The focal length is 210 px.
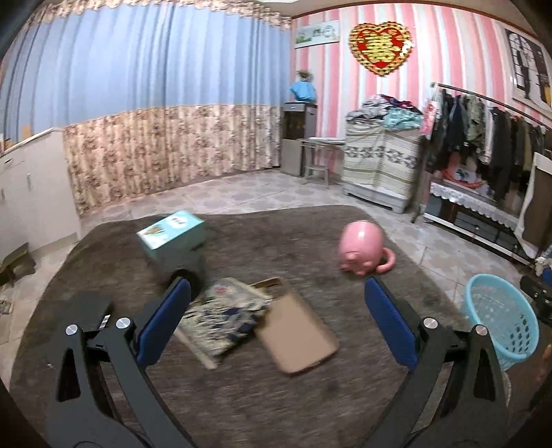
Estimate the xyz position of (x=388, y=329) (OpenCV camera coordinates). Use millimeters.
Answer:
(49, 48, 75)

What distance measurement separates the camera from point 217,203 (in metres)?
1.886

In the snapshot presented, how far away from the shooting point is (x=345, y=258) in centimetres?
31.8

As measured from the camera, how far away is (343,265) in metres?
0.331

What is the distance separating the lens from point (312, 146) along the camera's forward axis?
8.436ft

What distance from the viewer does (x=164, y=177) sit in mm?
2102

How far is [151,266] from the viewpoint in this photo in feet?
1.044

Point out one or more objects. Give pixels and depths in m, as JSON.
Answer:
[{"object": "upturned pink ceramic mug", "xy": [362, 246], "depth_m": 0.311}, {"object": "flat tan phone case", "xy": [297, 331], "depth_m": 0.233}, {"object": "crumpled printed wrapper", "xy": [221, 317], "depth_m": 0.229}, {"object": "brown-covered table", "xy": [311, 396], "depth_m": 0.154}]

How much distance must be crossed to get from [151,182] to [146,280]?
2121 millimetres

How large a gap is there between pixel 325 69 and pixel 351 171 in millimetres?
1537

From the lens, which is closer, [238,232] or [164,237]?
[164,237]

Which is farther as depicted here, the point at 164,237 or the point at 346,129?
the point at 346,129

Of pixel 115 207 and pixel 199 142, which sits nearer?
pixel 115 207

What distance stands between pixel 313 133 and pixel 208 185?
1.531 meters

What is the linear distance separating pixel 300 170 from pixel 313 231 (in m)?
2.444

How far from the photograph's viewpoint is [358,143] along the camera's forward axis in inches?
75.41

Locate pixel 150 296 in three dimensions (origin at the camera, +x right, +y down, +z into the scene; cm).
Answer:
(-18.4, 11.4, 26.0)

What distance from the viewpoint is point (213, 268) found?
332 millimetres
